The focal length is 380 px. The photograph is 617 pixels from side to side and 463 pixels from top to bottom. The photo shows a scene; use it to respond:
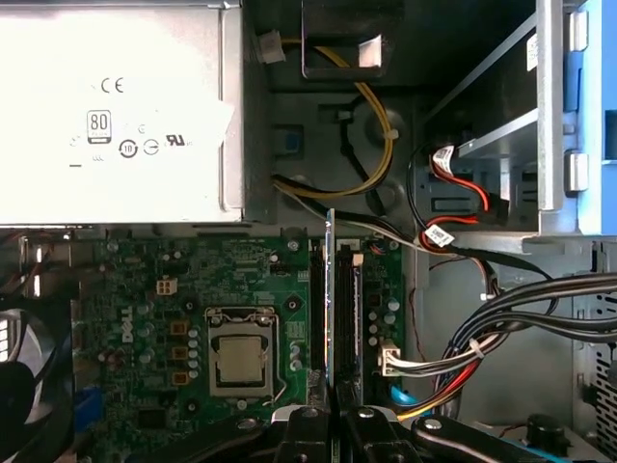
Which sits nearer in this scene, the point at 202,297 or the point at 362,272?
the point at 362,272

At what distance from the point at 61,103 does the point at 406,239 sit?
213 millimetres

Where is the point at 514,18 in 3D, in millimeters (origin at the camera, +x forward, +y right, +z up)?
(168, 92, 97)

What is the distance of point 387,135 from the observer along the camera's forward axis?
214 millimetres

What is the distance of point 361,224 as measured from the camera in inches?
10.91

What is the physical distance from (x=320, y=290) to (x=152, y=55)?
0.616 ft

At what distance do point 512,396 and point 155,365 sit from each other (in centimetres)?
28.1

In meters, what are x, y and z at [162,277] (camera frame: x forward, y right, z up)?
(0.279, -0.106, -0.030)

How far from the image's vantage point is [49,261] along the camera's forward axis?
24.7 centimetres

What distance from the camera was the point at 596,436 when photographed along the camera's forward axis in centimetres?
29.7

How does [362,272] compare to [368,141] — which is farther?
[368,141]

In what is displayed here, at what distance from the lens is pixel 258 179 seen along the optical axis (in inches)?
7.22

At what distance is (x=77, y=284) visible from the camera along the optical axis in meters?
0.250

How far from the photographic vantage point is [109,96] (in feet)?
0.447

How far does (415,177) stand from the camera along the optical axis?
286 mm

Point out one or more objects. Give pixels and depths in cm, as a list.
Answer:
- silver power supply (117, 107): 13.6 cm
- processor socket (242, 352): 27.6 cm
- green motherboard (146, 290): 27.9 cm

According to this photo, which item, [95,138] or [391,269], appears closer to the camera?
[95,138]

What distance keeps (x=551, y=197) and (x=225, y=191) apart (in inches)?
4.49
